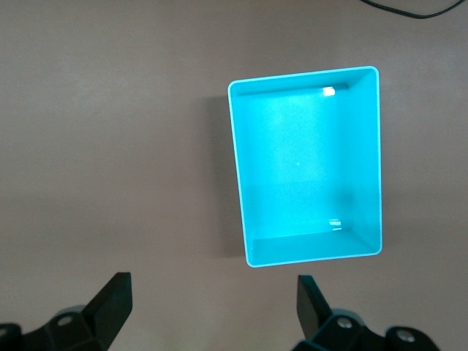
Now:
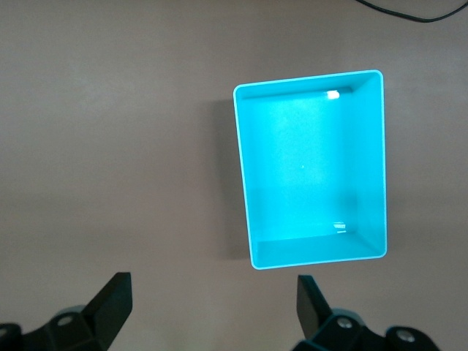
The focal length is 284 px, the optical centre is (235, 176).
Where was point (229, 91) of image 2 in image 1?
[223, 88]
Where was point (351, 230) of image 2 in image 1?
[346, 227]
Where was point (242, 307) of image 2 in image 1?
[237, 305]
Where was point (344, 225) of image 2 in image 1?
[339, 222]
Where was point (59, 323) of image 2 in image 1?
on the gripper
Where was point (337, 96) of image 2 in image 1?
[333, 92]
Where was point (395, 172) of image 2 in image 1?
[390, 169]
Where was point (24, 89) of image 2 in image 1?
[14, 85]
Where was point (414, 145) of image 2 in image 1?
[410, 142]
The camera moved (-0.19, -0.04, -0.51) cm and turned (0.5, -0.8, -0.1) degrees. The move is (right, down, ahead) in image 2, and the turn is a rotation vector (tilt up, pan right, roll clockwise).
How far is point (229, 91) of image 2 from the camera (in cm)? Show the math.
Match in image 1: (223, 88)
Lens distortion: small
With the camera's turn undone = (223, 88) rotated by (-0.5, 0.8, 0.1) degrees = (227, 91)
Parallax in x = 227 - 229 = -2 px, too small to triangulate
Depth ≈ 55.1 cm
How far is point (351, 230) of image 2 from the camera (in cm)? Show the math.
Match in image 1: (346, 227)
Lens distortion: small
With the camera's turn undone = (346, 227) rotated by (-0.5, 0.8, 0.1) degrees = (351, 230)
Parallax in x = 351 - 351 = 0 px, too small to triangulate
Depth ≈ 58.9 cm
